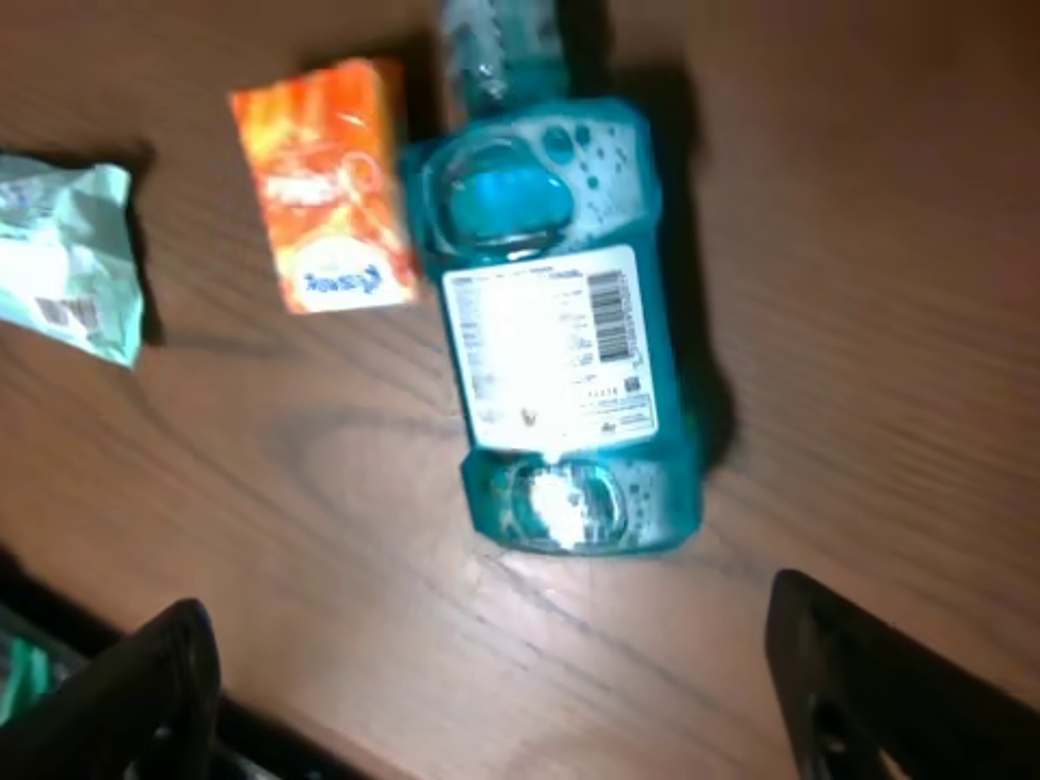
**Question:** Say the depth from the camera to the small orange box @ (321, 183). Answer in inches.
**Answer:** 8.4 in.

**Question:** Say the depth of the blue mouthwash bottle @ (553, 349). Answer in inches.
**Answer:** 7.7 in.

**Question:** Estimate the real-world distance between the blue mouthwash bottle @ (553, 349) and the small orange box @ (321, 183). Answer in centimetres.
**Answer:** 8.8 cm.

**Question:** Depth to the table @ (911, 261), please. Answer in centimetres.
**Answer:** 19.0 cm.

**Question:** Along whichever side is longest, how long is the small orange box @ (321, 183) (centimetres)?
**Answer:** 7.2 cm.

